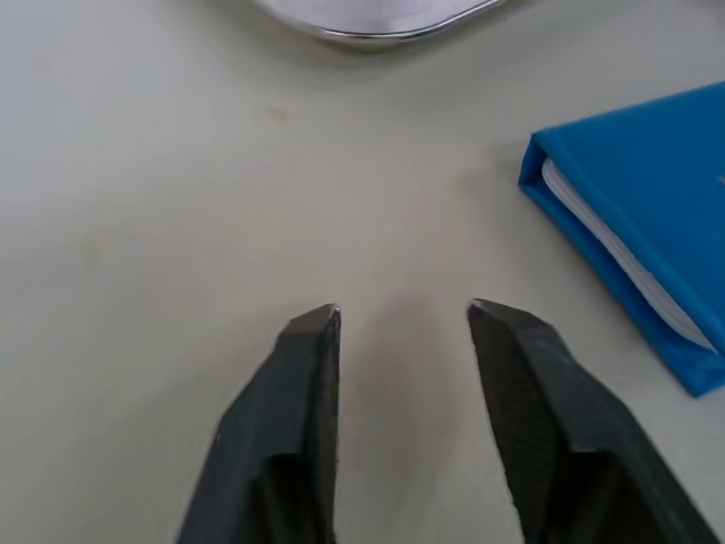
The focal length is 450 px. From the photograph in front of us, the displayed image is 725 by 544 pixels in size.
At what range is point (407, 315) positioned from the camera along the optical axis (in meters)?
0.13

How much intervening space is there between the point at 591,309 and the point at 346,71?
12.4 cm

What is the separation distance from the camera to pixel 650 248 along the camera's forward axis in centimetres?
11.5

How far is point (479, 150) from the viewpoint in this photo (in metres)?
0.16

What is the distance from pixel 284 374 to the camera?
0.224ft

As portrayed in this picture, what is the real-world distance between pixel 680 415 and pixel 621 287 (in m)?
0.04

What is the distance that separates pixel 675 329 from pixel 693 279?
1.3 centimetres

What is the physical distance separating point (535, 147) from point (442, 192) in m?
0.03

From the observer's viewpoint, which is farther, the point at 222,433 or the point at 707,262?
the point at 707,262

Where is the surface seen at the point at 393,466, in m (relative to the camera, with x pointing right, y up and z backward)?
(0.007, -0.044, -0.101)

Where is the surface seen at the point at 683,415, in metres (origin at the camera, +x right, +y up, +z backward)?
(0.087, -0.039, -0.119)

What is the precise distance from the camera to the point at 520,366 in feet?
0.23

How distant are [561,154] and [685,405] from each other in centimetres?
7.8

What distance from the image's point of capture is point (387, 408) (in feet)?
0.36

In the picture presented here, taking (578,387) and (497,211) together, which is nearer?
(578,387)

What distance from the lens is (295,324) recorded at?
84 mm

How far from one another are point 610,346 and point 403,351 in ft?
0.20

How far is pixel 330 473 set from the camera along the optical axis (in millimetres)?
73

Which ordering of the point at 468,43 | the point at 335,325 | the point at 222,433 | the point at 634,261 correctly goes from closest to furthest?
the point at 222,433, the point at 335,325, the point at 634,261, the point at 468,43

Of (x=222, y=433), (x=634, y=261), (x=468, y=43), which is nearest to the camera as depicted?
(x=222, y=433)

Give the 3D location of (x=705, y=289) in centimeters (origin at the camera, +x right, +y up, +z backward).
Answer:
(8.4, -0.4, -10.8)

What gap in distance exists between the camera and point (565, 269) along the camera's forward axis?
14.0 cm

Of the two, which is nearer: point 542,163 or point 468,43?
point 542,163
